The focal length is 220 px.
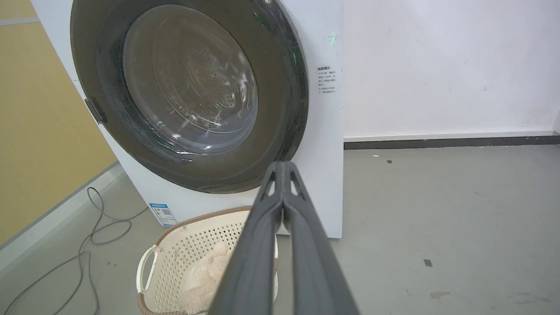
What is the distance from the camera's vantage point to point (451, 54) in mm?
738

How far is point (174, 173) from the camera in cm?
53.1

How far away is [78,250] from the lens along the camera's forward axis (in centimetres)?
75.1

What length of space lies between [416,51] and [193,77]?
30.26 inches

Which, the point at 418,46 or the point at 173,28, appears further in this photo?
the point at 418,46

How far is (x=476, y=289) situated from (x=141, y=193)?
93.0 centimetres

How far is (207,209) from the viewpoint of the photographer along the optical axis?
643mm

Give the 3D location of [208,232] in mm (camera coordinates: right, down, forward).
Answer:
(-199, 213, 605)

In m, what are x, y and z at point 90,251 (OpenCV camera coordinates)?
(-0.674, 0.340, 0.738)

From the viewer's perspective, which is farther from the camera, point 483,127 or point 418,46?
point 483,127

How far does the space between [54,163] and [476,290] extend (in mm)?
1489

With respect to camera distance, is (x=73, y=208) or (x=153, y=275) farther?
(x=73, y=208)

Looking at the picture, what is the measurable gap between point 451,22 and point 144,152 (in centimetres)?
102.6

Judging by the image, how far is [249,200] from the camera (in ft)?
1.903

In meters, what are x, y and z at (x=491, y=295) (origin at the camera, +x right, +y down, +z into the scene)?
(0.481, 0.314, 0.451)

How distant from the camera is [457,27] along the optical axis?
69.2cm

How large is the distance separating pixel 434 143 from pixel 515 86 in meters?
0.340

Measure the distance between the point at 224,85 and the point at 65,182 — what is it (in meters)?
0.969

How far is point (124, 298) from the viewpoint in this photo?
0.581 metres

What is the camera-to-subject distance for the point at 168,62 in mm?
454

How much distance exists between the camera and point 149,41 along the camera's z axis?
0.420 meters

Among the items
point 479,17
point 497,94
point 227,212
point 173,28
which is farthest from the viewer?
point 497,94

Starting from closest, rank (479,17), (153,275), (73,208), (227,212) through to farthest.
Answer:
(153,275) < (227,212) < (479,17) < (73,208)
